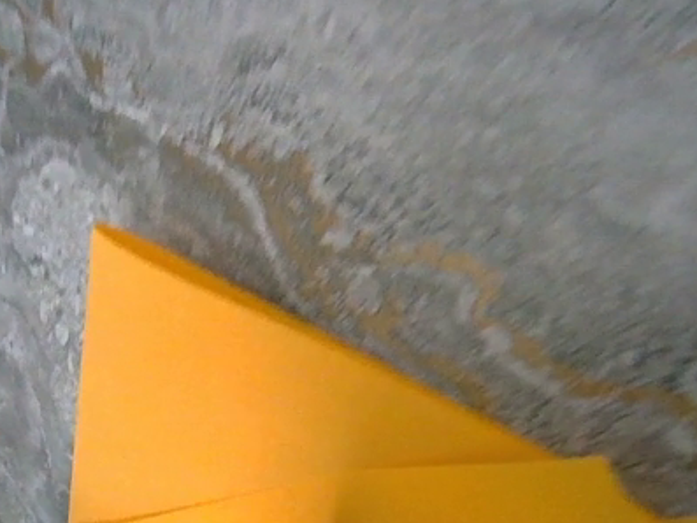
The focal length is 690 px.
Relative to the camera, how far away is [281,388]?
89 mm

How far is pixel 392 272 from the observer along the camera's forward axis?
8.0 centimetres

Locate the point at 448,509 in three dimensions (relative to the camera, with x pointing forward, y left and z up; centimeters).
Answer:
(7.8, -1.2, -2.9)

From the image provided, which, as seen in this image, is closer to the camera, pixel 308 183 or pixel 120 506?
pixel 308 183

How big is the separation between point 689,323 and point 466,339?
0.89 inches

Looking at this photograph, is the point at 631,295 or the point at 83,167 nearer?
the point at 631,295

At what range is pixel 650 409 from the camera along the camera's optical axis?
0.066 meters

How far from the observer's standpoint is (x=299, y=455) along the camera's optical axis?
0.293 feet

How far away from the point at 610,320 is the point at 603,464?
0.049 ft

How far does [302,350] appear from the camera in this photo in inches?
3.39

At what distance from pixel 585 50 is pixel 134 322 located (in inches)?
2.87

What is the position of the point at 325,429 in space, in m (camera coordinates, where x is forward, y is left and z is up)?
(0.086, 0.003, -0.021)

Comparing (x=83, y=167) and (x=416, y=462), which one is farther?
(x=83, y=167)

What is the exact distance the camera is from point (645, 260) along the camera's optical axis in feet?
0.211

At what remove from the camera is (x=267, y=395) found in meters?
0.091

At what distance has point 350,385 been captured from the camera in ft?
0.273

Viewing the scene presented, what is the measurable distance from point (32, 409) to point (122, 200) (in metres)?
0.053

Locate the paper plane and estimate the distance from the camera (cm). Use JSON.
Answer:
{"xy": [230, 415], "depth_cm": 9.5}
